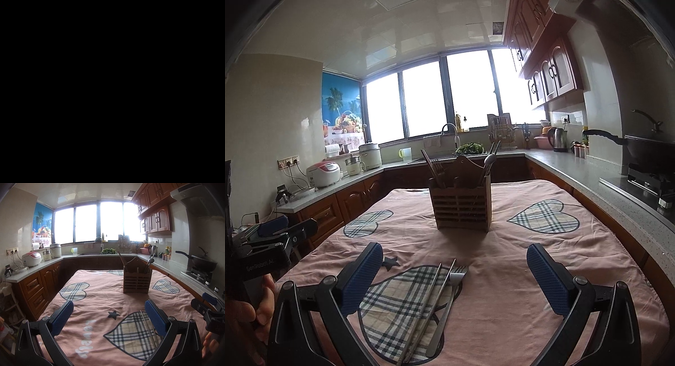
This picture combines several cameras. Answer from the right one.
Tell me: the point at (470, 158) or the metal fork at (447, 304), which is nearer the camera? The metal fork at (447, 304)
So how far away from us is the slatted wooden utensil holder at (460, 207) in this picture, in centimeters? Approximately 42.7cm
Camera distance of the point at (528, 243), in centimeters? Approximately 33.6cm
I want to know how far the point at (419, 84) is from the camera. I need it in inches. Approximately 82.7in
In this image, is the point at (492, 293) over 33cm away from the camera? No
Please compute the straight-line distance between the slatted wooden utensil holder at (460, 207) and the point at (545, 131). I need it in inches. Approximately 68.4in
